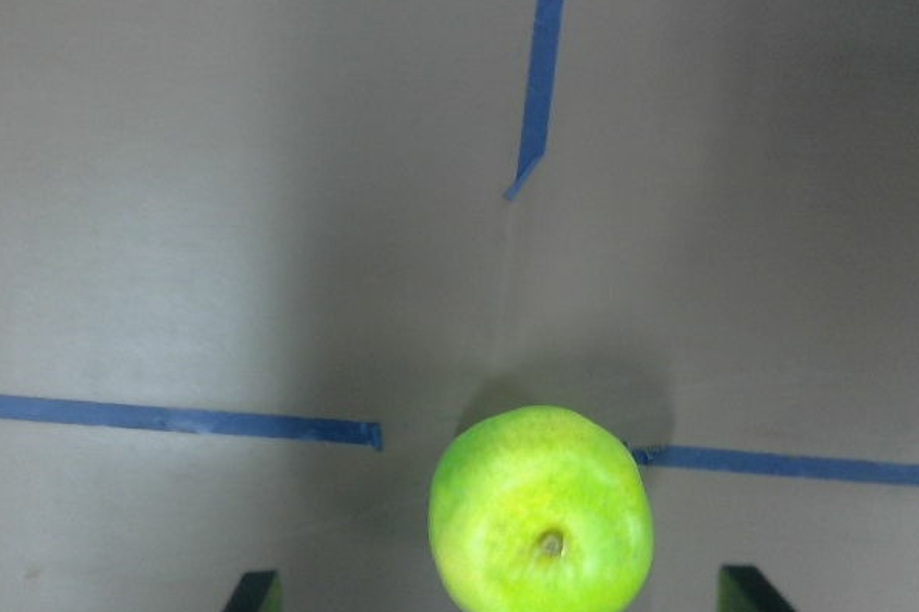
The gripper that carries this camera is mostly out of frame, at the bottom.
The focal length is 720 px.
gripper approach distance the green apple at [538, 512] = 0.073 metres
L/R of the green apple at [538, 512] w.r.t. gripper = right
